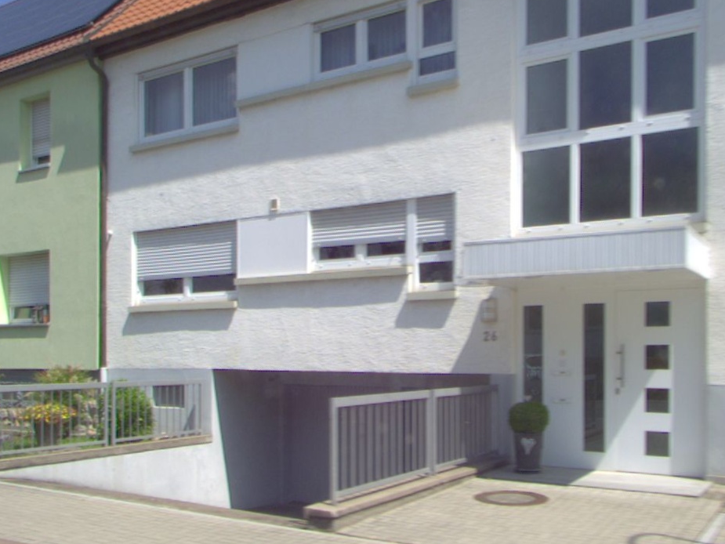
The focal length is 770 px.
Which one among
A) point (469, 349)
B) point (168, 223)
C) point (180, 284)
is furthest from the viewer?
point (180, 284)

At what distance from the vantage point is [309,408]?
1391cm

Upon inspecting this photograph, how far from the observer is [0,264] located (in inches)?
622

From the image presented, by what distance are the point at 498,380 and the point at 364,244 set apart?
9.12ft

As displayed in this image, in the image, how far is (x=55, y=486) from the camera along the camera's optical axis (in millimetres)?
8573

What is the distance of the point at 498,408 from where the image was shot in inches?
381

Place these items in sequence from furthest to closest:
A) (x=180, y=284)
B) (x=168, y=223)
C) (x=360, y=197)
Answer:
1. (x=180, y=284)
2. (x=168, y=223)
3. (x=360, y=197)

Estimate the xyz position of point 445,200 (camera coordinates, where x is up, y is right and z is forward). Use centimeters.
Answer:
(92, 112, 1055)

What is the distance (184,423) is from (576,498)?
7.31m

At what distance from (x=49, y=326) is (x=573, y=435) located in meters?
10.2

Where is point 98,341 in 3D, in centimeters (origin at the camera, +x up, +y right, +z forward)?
(-123, -483, 1399)

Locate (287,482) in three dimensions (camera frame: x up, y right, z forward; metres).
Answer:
(-3.73, -1.39, 13.89)

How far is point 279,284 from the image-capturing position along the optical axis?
1197 centimetres

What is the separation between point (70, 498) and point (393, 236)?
5.47 metres

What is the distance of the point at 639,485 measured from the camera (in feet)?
27.1

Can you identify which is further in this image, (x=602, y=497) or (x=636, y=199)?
(x=636, y=199)

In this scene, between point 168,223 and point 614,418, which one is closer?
point 614,418

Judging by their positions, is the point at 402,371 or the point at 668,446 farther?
the point at 402,371

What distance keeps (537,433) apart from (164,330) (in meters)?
7.03

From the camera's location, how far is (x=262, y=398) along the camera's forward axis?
13.6m

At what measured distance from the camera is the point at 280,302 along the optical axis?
1191cm

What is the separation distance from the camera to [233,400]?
507 inches

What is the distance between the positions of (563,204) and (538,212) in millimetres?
1052
